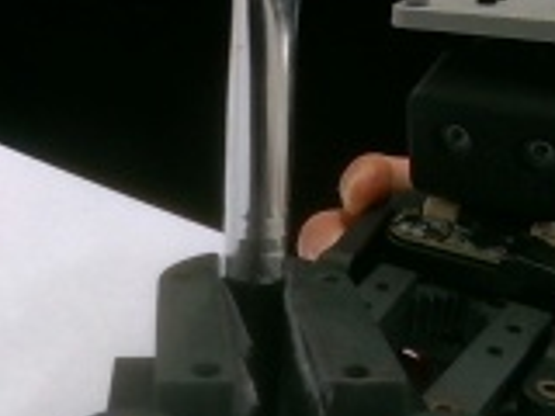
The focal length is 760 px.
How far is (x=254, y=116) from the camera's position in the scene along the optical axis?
94 millimetres

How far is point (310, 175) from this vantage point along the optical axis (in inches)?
43.25

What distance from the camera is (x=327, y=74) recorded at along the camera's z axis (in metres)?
1.06

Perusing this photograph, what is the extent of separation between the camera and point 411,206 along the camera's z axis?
0.20m

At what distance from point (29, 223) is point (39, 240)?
0.02m

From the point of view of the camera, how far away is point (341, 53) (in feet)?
3.44

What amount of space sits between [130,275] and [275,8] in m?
0.35

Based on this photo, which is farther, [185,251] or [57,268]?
[185,251]

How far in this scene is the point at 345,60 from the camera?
3.444ft

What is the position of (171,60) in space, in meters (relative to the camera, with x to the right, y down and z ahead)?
(-0.153, -0.208, 1.083)

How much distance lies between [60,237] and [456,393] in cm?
33.2

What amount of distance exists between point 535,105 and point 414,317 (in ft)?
0.18

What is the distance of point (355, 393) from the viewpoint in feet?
0.24

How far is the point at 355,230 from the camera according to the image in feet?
0.65

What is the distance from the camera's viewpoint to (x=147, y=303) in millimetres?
400

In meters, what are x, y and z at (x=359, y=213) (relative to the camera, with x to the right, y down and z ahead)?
(0.021, 0.002, 0.211)

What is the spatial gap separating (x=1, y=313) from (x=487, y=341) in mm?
248

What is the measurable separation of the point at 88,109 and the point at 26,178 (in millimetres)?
651

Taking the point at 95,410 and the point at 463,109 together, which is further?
the point at 95,410

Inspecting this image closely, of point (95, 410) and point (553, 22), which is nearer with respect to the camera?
point (553, 22)

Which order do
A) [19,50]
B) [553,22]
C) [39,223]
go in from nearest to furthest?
1. [553,22]
2. [39,223]
3. [19,50]

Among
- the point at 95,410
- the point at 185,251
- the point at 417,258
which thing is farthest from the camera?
the point at 185,251

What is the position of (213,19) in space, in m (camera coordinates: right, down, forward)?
(-0.092, -0.258, 1.057)
